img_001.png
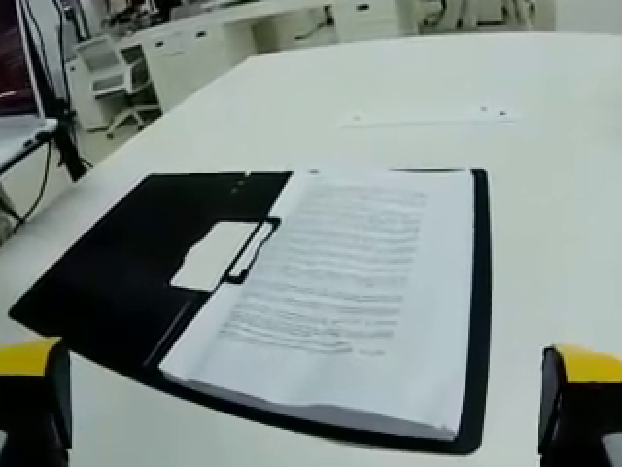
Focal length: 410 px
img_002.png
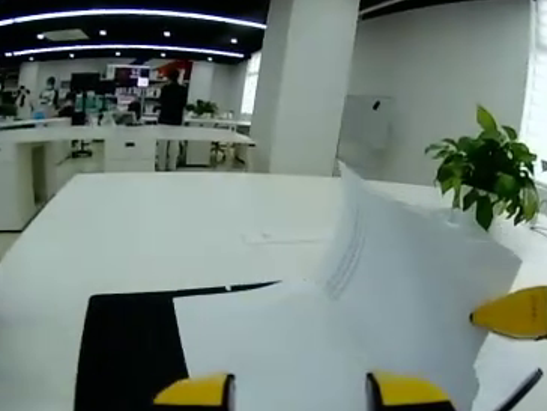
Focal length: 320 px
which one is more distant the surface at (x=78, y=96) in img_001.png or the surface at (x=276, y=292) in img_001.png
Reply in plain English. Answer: I think the surface at (x=78, y=96) in img_001.png.
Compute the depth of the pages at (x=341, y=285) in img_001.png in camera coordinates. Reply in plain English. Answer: Looks like 0.331m.
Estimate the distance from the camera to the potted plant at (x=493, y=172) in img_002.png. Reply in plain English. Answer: Around 0.748m.
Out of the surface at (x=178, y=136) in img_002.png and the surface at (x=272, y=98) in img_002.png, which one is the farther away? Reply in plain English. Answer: Probably the surface at (x=272, y=98) in img_002.png.
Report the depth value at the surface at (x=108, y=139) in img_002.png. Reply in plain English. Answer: I'd say 2.065m.
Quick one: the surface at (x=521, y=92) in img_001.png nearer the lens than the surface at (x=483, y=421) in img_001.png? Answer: no
